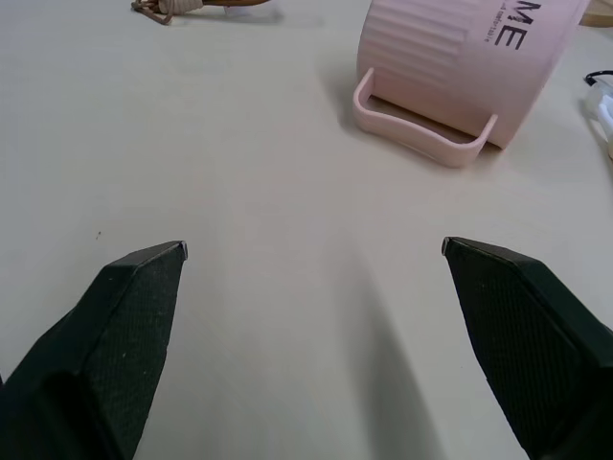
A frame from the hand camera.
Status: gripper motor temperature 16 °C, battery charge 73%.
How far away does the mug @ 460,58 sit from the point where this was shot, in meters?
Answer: about 0.189 meters
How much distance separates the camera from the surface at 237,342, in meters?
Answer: about 0.129 meters
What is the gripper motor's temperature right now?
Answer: The gripper motor is at 16 °C.
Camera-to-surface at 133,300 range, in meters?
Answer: about 0.069 meters
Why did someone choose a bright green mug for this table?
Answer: The mug is pink, not green.
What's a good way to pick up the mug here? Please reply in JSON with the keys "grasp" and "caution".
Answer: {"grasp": "close the fingers gently around the handle or the rim", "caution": "avoid squeezing hard, and keep it from rolling"}
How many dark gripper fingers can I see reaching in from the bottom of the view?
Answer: Two fingers
